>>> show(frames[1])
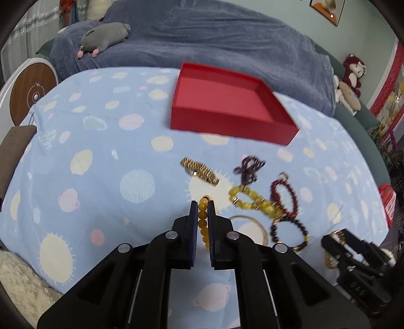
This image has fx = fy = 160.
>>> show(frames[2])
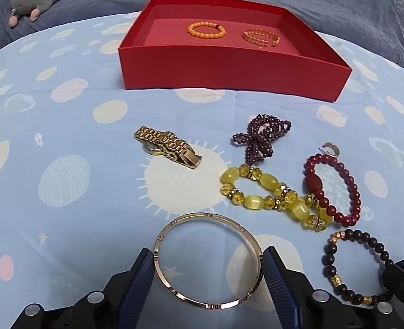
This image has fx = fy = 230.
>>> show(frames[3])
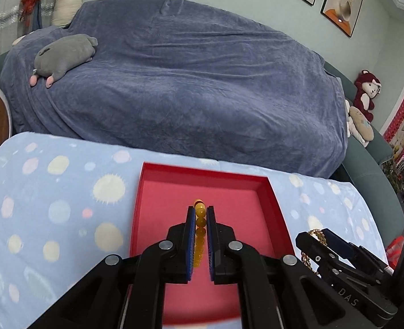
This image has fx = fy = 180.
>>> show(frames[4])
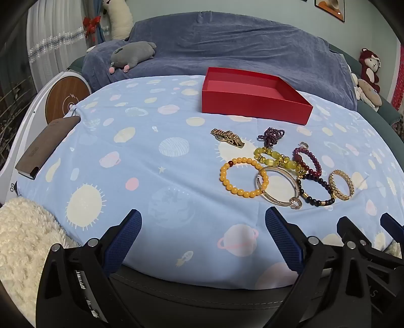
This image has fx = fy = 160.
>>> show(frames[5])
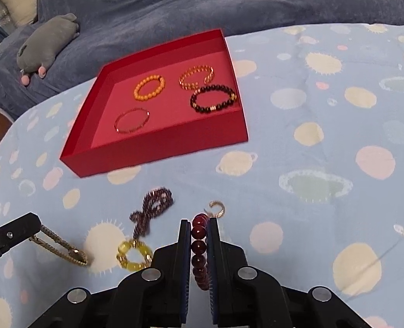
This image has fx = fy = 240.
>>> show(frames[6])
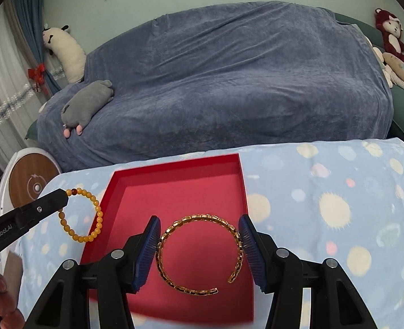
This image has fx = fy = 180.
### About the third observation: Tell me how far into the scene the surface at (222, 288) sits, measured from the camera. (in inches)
8.4 in.

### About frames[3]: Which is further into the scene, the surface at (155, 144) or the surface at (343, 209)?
The surface at (155, 144).

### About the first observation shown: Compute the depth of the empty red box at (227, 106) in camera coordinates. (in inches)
13.2 in.

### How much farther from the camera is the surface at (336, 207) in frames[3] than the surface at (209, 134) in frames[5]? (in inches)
5.7 in.

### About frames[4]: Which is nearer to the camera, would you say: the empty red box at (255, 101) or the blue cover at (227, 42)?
The empty red box.

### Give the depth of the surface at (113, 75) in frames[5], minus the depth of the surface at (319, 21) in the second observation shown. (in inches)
-11.5 in.

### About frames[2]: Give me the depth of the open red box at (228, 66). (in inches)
8.1 in.

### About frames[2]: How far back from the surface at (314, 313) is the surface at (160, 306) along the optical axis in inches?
1.9 in.

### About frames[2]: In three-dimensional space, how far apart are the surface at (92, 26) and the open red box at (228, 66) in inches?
13.3 in.

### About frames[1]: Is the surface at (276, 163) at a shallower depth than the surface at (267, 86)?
Yes.

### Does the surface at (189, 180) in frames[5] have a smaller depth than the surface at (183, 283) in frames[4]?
No.

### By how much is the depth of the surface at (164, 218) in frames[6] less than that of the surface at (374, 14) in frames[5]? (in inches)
14.0 in.

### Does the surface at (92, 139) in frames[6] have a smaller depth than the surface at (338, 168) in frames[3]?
Yes.

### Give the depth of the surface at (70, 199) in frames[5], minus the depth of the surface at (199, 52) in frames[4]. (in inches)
-30.0 in.

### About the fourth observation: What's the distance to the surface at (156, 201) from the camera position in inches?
6.6 in.

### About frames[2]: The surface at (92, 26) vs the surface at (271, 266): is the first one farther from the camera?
Yes.

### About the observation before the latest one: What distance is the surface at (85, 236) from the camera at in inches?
10.0 in.

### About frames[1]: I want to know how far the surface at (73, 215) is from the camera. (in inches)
5.4 in.

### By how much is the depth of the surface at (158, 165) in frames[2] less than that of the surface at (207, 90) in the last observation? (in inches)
22.9 in.

